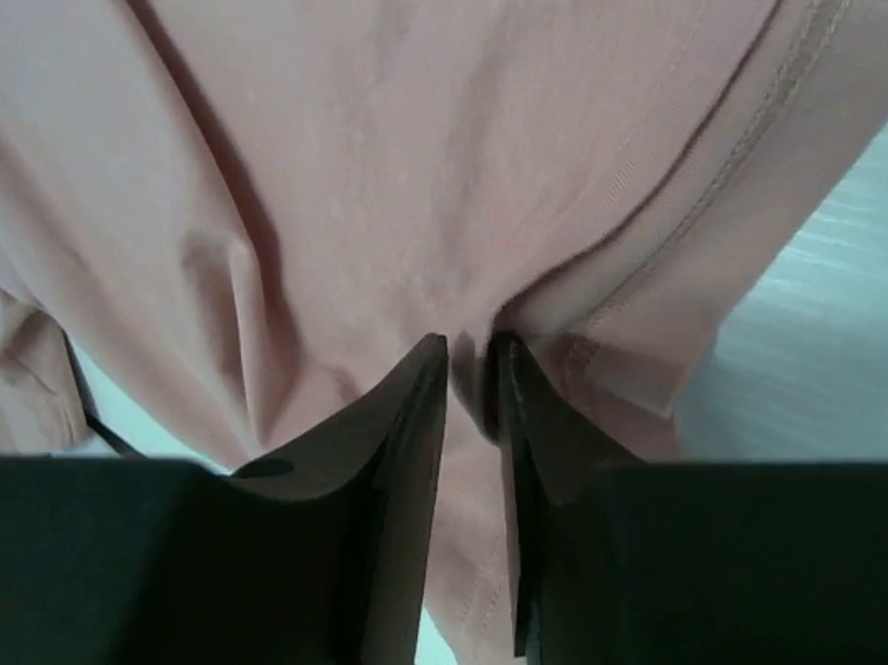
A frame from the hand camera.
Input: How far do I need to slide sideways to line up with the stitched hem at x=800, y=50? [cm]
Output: right by 5.9 cm
